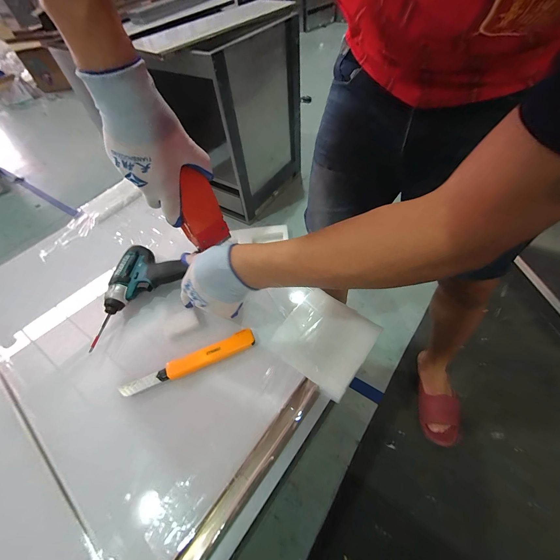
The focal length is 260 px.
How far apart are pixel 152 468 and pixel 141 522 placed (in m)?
0.053

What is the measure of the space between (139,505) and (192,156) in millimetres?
449

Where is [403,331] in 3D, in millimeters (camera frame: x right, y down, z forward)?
(484, 201, 1018)

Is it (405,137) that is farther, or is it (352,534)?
(352,534)

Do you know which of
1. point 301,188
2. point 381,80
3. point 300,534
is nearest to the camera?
point 381,80

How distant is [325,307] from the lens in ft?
1.496

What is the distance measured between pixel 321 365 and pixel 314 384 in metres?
0.031

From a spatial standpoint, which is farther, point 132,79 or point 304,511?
point 304,511

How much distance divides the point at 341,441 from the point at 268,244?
780mm

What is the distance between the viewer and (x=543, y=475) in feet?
2.442

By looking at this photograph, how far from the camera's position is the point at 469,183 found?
21.5cm

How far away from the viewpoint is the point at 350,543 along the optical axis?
64.8 cm

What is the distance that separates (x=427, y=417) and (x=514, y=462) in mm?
329

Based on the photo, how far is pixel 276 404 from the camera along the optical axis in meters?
0.375

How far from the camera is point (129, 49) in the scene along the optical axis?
26.3cm

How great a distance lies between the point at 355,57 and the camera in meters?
0.423

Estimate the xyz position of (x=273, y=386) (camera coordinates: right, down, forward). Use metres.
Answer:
(-0.010, 0.160, 0.388)

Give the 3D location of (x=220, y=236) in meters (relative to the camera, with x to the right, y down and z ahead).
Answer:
(-0.103, -0.074, 0.446)

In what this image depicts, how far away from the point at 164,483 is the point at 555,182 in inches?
19.59

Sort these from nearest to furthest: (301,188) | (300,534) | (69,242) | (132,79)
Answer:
1. (132,79)
2. (69,242)
3. (300,534)
4. (301,188)

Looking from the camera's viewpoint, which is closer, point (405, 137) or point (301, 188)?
point (405, 137)

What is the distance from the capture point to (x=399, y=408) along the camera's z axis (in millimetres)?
834

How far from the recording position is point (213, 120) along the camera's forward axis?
131.4cm
